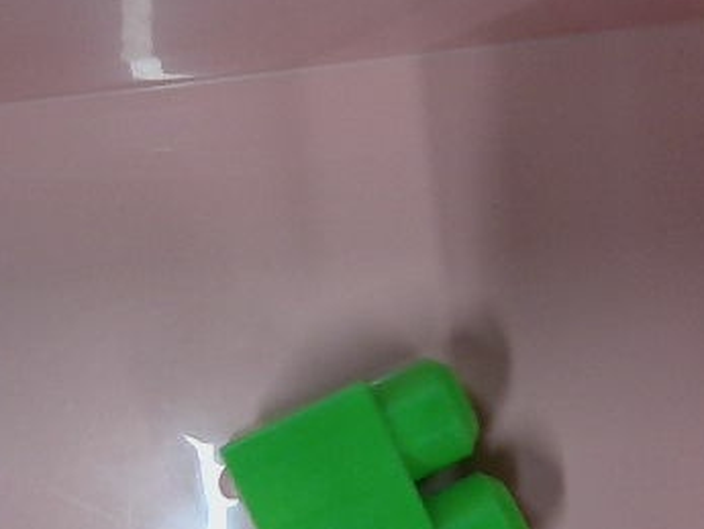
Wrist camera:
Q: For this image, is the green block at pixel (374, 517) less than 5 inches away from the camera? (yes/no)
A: no
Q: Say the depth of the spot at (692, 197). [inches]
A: 9.5
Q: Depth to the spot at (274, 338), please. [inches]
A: 10.2
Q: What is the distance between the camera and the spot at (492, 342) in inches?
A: 9.9
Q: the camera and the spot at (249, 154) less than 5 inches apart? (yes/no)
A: no
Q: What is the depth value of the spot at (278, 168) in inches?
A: 10.2
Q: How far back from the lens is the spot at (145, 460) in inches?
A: 10.5
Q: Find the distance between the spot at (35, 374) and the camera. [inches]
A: 10.7
